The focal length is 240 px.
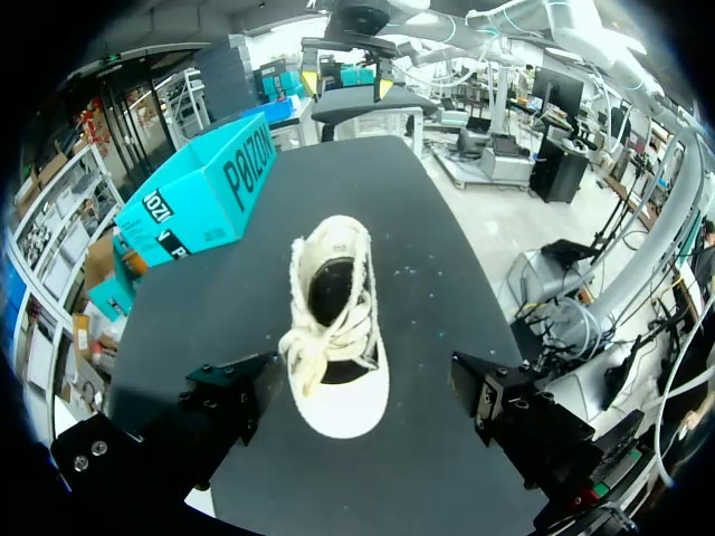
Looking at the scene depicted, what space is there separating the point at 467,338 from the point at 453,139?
9.367 ft

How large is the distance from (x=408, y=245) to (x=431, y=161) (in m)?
2.041

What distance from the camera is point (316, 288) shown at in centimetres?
23.1

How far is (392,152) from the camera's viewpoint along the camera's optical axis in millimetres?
561

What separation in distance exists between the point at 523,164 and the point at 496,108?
1.738ft

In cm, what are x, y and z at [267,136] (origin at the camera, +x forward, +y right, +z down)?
(54.1, -27.4, -38.9)

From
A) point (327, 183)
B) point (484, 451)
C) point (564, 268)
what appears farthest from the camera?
point (564, 268)

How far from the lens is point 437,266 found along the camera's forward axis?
0.315 m

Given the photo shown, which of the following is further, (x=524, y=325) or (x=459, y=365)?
(x=524, y=325)

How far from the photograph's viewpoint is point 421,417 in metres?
0.201

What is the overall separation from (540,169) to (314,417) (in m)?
2.296

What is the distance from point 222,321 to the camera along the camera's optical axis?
0.944 feet

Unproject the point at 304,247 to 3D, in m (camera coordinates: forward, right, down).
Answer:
(0.222, -0.058, -0.027)

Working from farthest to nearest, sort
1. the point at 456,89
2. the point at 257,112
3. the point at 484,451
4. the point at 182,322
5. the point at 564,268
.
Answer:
the point at 456,89, the point at 257,112, the point at 564,268, the point at 182,322, the point at 484,451

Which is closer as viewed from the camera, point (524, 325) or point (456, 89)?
point (524, 325)

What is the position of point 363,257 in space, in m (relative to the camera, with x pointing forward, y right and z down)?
(0.200, -0.001, -0.015)

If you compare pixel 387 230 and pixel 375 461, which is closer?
pixel 375 461

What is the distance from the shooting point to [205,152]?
0.551 metres

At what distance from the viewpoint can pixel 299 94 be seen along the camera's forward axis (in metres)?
1.491

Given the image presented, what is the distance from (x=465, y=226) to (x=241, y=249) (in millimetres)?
1385

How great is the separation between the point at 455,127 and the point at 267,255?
10.429ft

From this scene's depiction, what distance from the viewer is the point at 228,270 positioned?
1.133ft

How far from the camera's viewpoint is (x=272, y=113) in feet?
3.647
